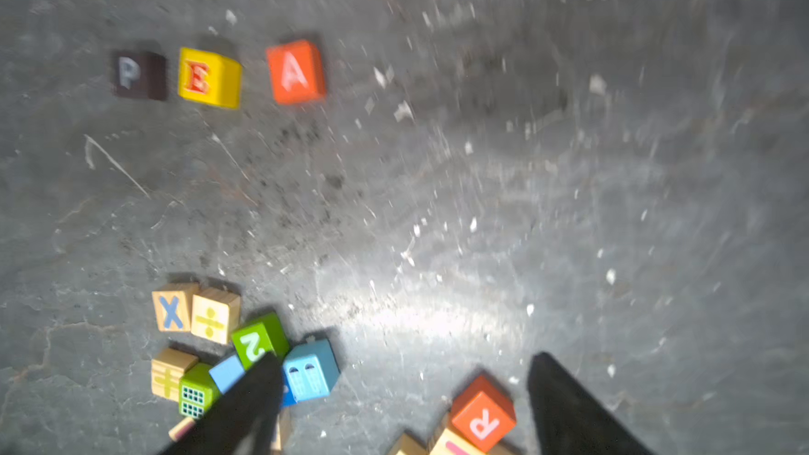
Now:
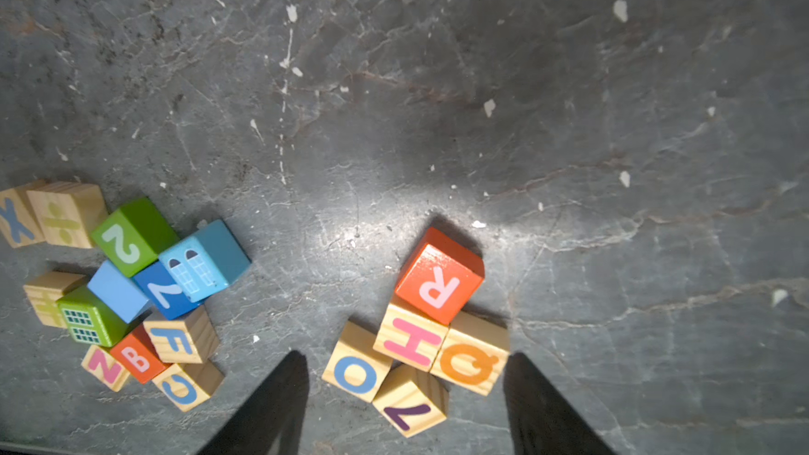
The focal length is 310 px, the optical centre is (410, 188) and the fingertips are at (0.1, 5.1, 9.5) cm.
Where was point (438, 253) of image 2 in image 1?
[487, 399]
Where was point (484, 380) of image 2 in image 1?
out of view
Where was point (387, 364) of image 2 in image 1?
out of view
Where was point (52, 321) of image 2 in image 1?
[162, 392]
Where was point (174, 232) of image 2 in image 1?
[286, 340]
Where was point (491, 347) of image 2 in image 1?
out of view
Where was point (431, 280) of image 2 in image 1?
[479, 417]
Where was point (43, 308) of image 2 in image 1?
[160, 381]
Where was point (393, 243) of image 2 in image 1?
[451, 381]
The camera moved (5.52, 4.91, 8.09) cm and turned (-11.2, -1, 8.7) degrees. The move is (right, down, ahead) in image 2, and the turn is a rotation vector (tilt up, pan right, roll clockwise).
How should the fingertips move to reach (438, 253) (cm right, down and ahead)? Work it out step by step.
In image 1: (487, 399)
Lens distortion: small
Corrected for the turn = (487, 399) rotated by (11.2, 1, -8.7) degrees = (509, 308)
Parallax in x = 509 - 438 = 71 px
Pixels from centre = 509 - 410 = 99 px
Depth = (focal length · move right - pixels from centre · move ahead) / parallax = (310 · 5.52 - 99 · 8.09) / 71 = (1711.2 - 800.91) / 71 = 910.29 / 71 = 12.8 cm
Right of the camera ≈ 1.2 cm
Down from the camera ≈ 2.5 cm
Offset = (right, down, depth) - fingertips = (1.2, 2.5, 12.8) - (0.1, 5.1, 9.5) = (1.1, -2.6, 3.3) cm
Between the fingers? no
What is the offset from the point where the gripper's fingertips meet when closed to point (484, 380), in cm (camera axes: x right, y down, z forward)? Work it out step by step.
In image 1: out of view, so can't triangulate
Estimated depth ≈ 15.1 cm
Right of the camera ≈ 3.6 cm
Down from the camera ≈ 8.8 cm
Offset = (right, down, depth) - fingertips = (3.6, 8.8, 15.1) - (0.1, 5.1, 9.5) = (3.5, 3.7, 5.6) cm
Between the fingers? no
